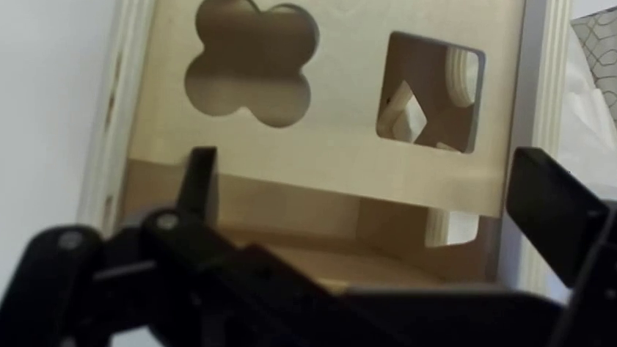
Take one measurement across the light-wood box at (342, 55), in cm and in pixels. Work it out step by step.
Physical size: about 13.9 cm
Opposite edges: (113, 33), (562, 77)
Size in pixels = sqrt((562 - 113)^2 + (77 - 33)^2) = 451 px
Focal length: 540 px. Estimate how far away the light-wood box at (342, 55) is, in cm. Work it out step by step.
Distance = focal length * physical size / size in pixels = 540 * 13.9 / 451 = 16.6 cm
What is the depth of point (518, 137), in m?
0.173
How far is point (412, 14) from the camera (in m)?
0.171
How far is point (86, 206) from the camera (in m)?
0.147
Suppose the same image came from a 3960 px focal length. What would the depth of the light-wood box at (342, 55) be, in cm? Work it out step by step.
Distance = focal length * physical size / size in pixels = 3960 * 13.9 / 451 = 122.0 cm
